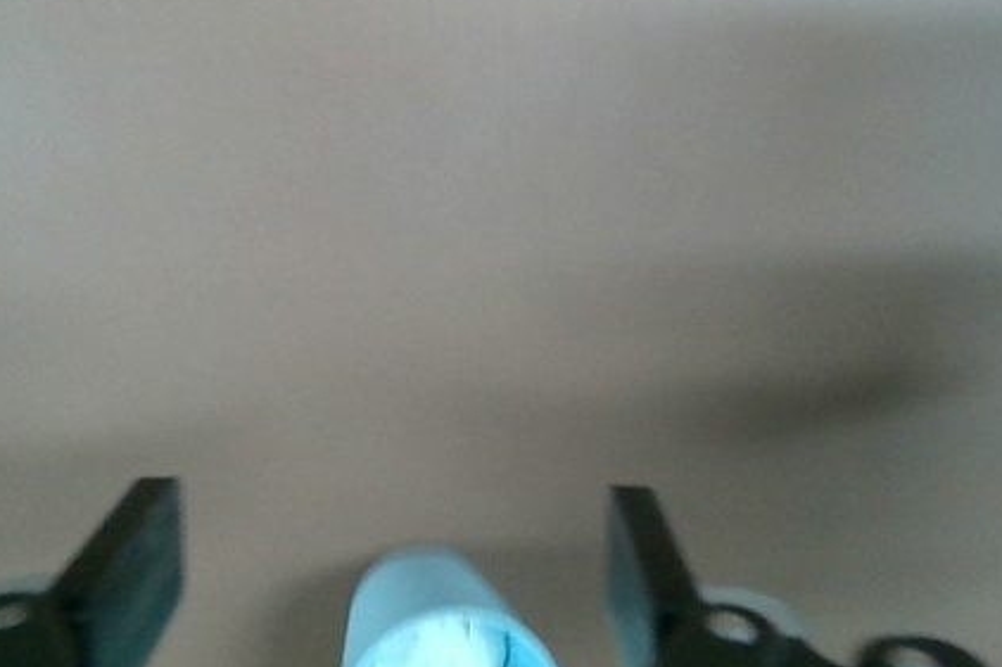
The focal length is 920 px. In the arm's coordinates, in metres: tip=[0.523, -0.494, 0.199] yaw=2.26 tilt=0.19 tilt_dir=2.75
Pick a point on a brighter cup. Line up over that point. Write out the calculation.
Brighter cup: pixel (421, 585)
Going straight down, the gripper lands at: (341, 361)
Gap right in the picture ≈ 0.024 m
Gap up in the picture ≈ -0.072 m
Picture right, in the arm's axes = (cos(yaw), sin(yaw)) = (cos(2.26), sin(2.26)) = (-0.636, 0.772)
Picture up, in the arm's axes = (-sin(yaw), cos(yaw)) = (-0.772, -0.636)
Move = gap right * picture right + gap up * picture up = 0.024 * (-0.636, 0.772) + (-0.072) * (-0.772, -0.636) = (0.040, 0.064) m
Target = tip + move = (0.523, -0.494) + (0.040, 0.064) = (0.563, -0.430) m
Length of the move = sqrt(0.040^2 + 0.064^2) = 0.075 m
Lined up to begin with (within 0.02 m)? 0.075 >= 0.02, so no
